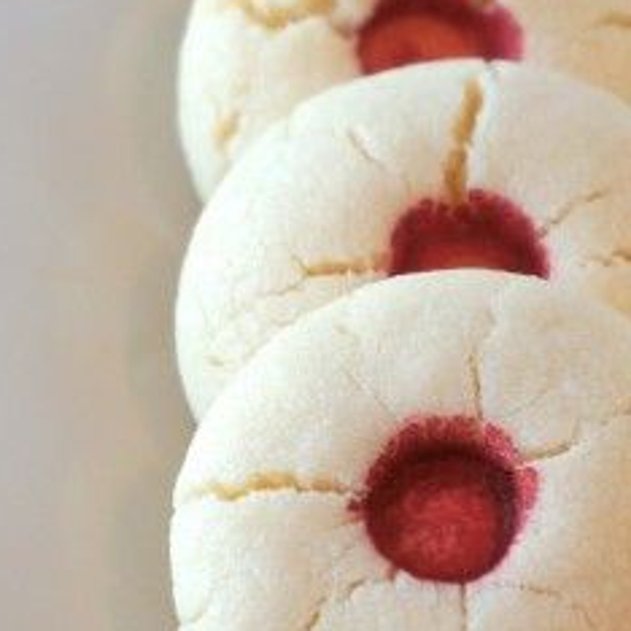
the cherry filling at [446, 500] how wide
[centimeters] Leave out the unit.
1.5
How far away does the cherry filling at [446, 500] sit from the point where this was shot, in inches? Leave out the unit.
10.8
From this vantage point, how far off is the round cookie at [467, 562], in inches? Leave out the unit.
10.7
